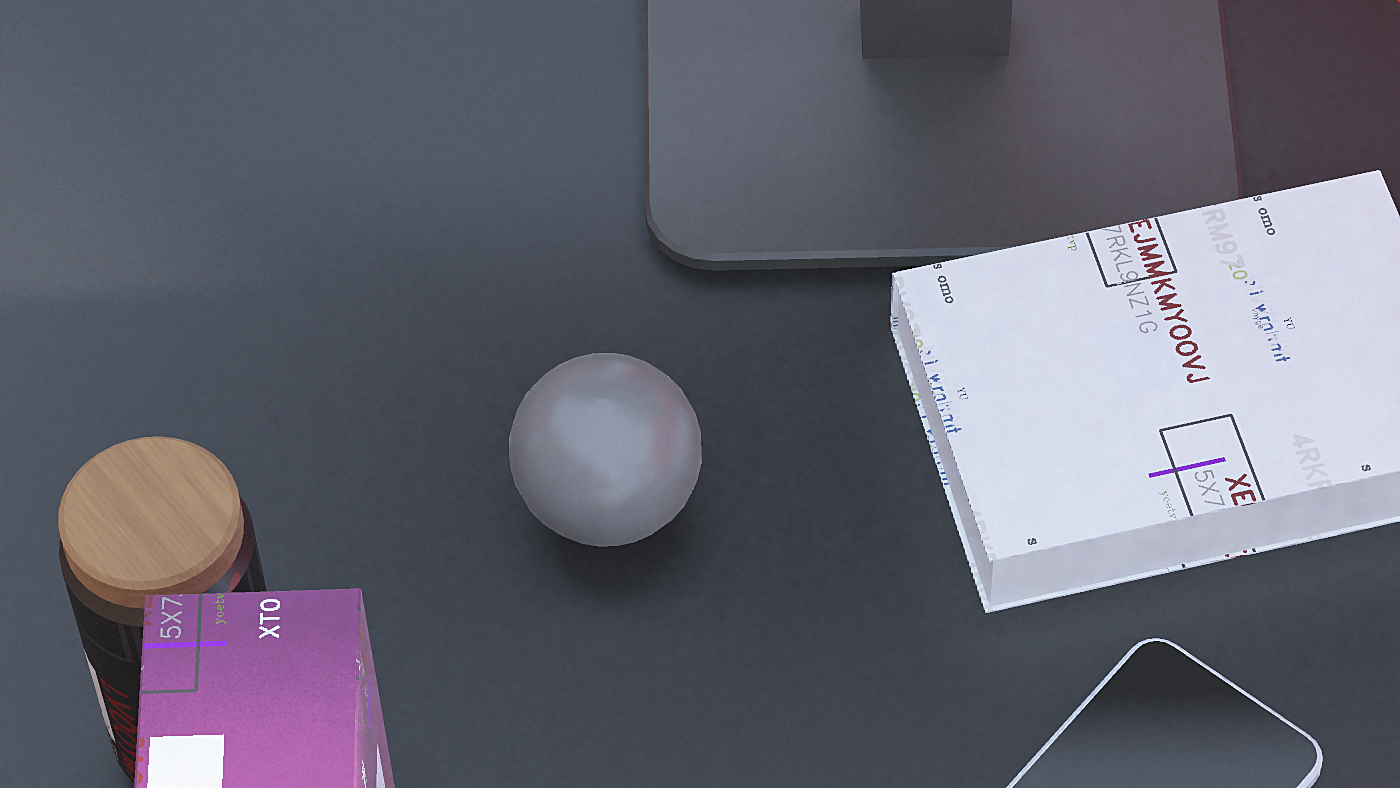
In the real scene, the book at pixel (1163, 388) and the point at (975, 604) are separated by 0.10 meters, point to point.
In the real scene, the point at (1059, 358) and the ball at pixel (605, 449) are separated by 0.17 meters, point to point.
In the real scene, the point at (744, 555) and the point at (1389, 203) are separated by 0.27 meters, point to point.
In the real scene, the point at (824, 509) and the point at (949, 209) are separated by 0.13 meters, point to point.
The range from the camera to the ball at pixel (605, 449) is 1.37 meters.
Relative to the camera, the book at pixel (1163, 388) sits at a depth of 1.41 meters.
